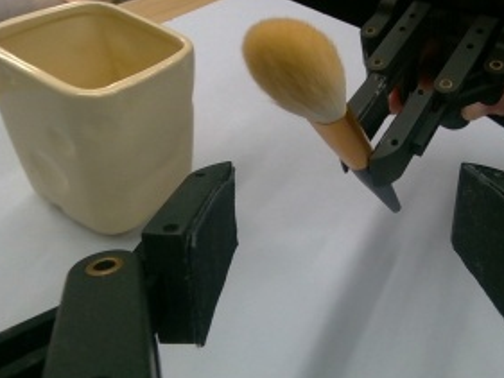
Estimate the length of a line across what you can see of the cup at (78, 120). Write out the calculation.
True size ≈ 10.5 cm
Endpoints: (14, 145), (192, 78)
Size in the image = sqrt((192 - 14)^2 + (145 - 78)^2) = 190 px
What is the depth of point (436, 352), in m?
0.238
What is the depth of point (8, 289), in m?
0.210
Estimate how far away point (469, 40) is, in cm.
17.1
